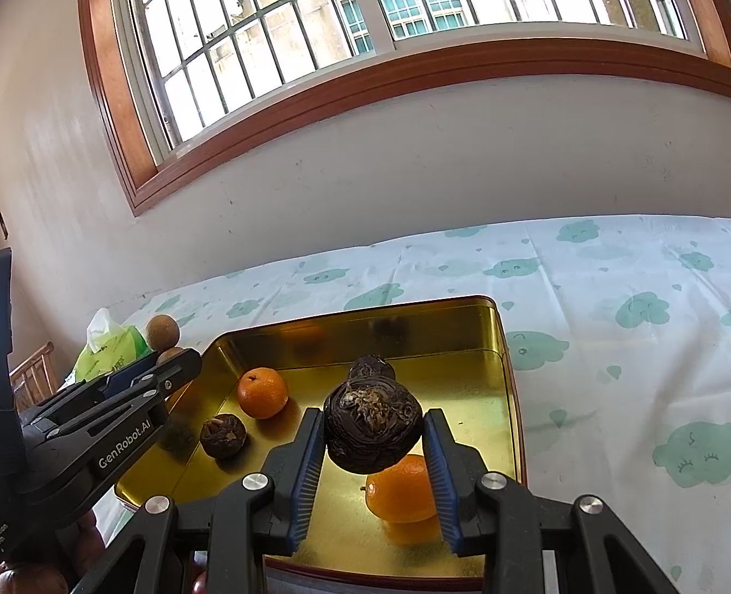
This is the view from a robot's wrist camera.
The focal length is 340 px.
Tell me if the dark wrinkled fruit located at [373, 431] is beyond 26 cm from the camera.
No.
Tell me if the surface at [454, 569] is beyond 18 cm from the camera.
No.
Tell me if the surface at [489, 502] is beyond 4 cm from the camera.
Yes.
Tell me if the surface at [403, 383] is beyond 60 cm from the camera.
No.
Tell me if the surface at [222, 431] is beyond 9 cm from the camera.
Yes.
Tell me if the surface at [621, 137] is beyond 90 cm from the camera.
No.
